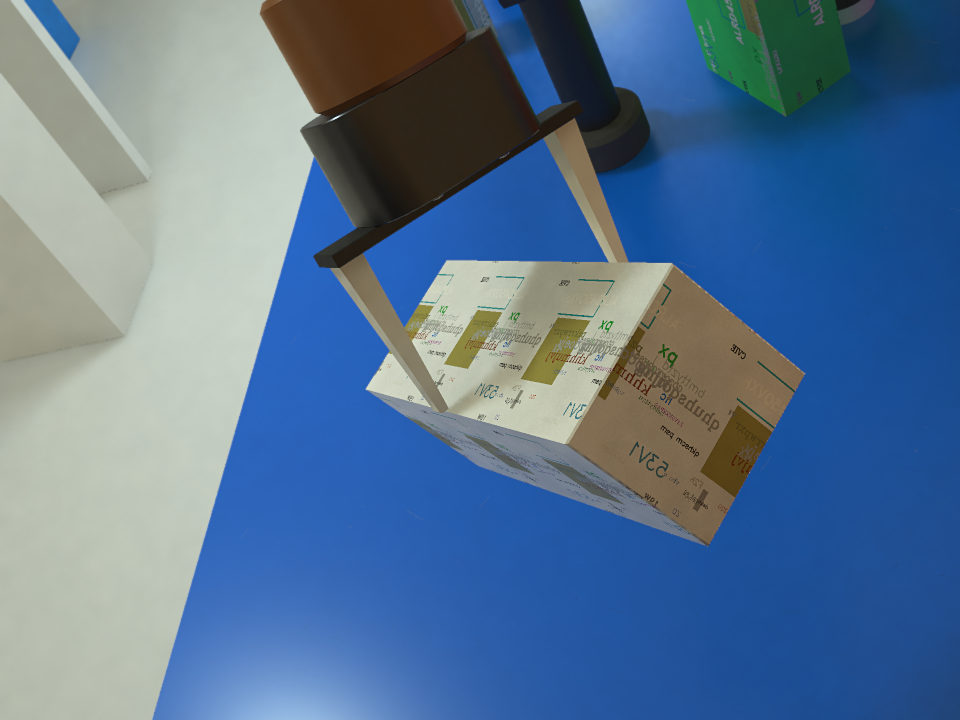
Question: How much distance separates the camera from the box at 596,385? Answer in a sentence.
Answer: It's roughly 0.459 m from the lens.

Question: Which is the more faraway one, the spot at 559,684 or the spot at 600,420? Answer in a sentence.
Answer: The spot at 559,684 lies farther out.

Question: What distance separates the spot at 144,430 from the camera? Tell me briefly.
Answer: Depth: 2.386 m.

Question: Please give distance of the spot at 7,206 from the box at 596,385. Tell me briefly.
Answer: 2.110 m

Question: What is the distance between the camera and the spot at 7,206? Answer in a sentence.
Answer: It's roughly 2.345 m from the lens.

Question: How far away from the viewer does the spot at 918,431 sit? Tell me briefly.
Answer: Estimated at 0.802 m.

